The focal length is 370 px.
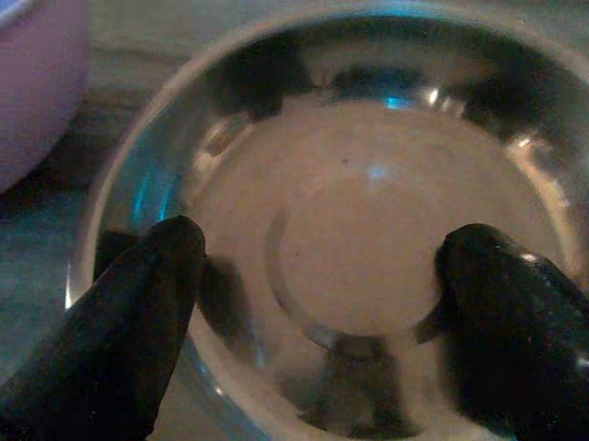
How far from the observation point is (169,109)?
10.6 cm

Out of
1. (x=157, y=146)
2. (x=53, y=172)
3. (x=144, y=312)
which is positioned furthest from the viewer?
(x=53, y=172)

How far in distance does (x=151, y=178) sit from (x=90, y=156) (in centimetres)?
4.3

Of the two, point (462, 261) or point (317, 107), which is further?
point (317, 107)

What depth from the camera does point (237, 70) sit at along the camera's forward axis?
0.12 metres

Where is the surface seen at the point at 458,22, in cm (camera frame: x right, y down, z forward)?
(4.9, -5.8, 11.1)

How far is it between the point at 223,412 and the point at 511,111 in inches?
4.81

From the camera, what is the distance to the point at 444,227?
111mm

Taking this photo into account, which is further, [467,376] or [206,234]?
[206,234]

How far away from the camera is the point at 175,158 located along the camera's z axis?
4.47 inches

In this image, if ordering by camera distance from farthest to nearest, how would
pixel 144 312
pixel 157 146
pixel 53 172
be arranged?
pixel 53 172 > pixel 157 146 > pixel 144 312

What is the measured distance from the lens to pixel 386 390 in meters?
0.09

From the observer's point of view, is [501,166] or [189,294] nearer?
[189,294]

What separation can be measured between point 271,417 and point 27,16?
0.11m

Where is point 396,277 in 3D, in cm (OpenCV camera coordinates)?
(2.8, 1.7, 10.3)

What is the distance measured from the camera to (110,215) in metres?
0.09

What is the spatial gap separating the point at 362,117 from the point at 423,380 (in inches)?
3.32

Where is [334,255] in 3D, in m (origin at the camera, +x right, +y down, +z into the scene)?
(0.011, 0.011, 0.106)

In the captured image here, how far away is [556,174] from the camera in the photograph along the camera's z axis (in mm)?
115

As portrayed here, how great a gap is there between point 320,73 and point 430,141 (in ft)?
0.14

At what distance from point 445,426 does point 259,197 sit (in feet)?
0.26

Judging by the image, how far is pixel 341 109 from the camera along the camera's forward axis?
0.13m

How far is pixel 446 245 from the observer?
3.94 inches
